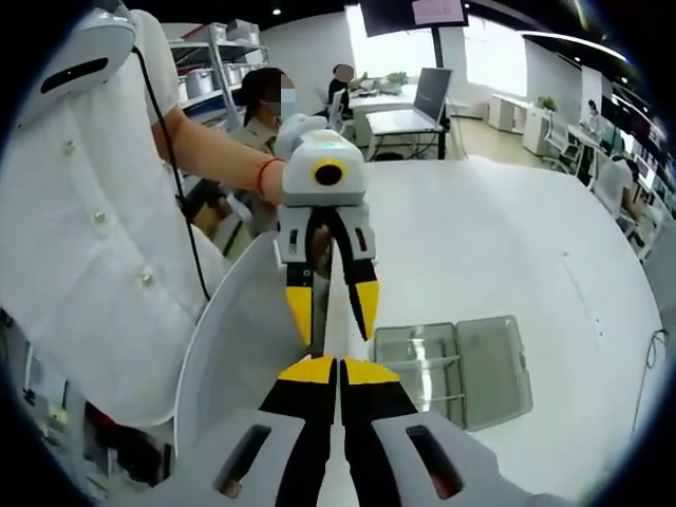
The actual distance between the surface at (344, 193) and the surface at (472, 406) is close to 30 centimetres.
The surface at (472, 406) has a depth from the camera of 20 centimetres.
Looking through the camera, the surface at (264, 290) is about 30 centimetres away.
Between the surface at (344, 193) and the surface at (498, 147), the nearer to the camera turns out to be the surface at (344, 193).
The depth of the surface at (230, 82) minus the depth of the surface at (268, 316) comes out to 114 centimetres.
